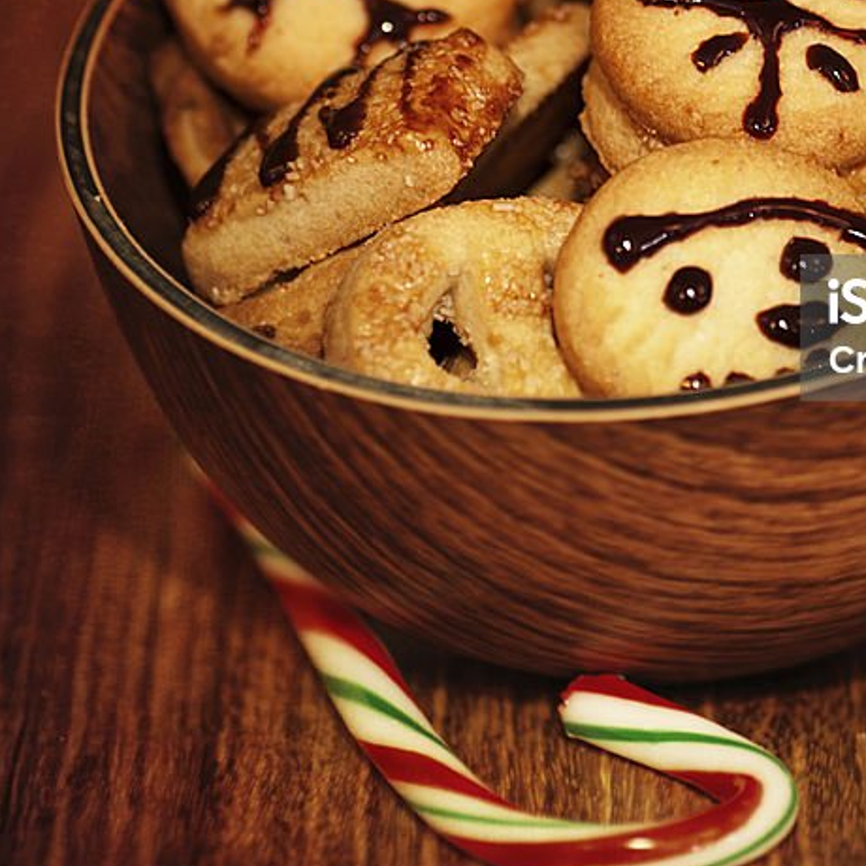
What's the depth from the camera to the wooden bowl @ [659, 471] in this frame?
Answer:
Roughly 38 cm.
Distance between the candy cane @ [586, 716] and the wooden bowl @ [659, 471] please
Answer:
Looks like 5 cm.
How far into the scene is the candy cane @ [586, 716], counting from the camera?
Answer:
Roughly 41 cm from the viewpoint.
